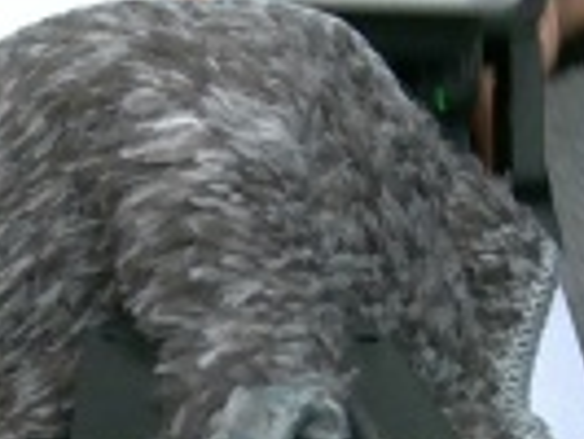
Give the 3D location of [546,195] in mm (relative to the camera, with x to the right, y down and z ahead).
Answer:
(56, -5, 228)

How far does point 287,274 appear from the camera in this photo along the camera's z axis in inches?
3.61

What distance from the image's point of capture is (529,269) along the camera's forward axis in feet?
0.404

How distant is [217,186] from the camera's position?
0.093 metres

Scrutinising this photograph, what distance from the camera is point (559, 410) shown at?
0.343 metres

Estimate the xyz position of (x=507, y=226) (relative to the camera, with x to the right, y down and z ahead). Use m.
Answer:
(0.026, 0.001, 0.124)

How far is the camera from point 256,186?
0.094 m

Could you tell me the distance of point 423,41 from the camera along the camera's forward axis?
0.730 feet

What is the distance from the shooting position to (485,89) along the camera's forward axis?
0.801 ft

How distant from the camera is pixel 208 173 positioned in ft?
0.307

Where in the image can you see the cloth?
(138, 278)
